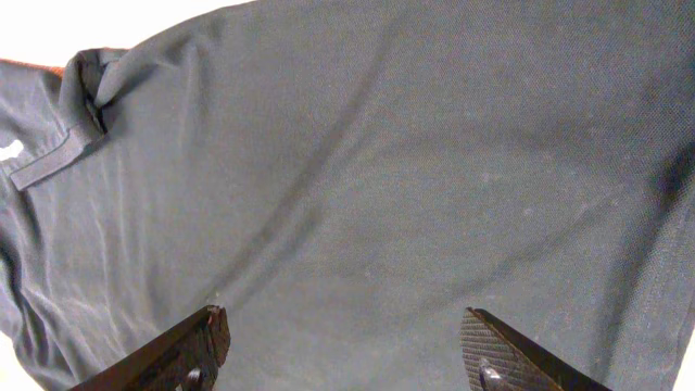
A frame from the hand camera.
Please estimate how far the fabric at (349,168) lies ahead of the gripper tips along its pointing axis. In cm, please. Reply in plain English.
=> The forward offset of the fabric at (349,168) from the gripper's fingertips along the approach axis is 12.4cm.
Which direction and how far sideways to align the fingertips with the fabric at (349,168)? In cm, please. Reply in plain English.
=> The horizontal offset in the image from the tool tip to the fabric at (349,168) is 0.2cm to the right.
